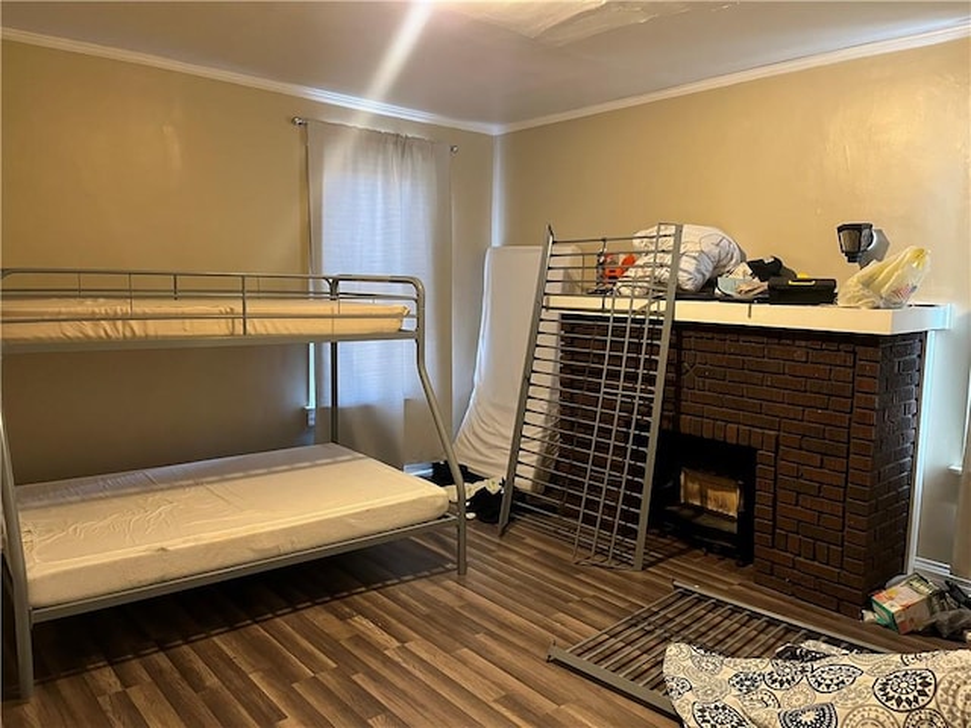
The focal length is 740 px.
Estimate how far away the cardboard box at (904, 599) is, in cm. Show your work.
Edges: (879, 624), (931, 581)
Physical size: about 27.1 cm
Size in the image = sqrt((931 - 879)^2 + (624 - 581)^2) = 67 px
Depth = focal length * physical size / size in the image = 740 * 27.1 / 67 = 299.3 cm
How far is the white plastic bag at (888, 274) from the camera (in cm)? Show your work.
Edges: (837, 303), (928, 265)
Physical size: about 39.2 cm
Size in the image = sqrt((928 - 837)^2 + (303 - 265)^2) = 99 px
Depth = focal length * physical size / size in the image = 740 * 39.2 / 99 = 293.0 cm
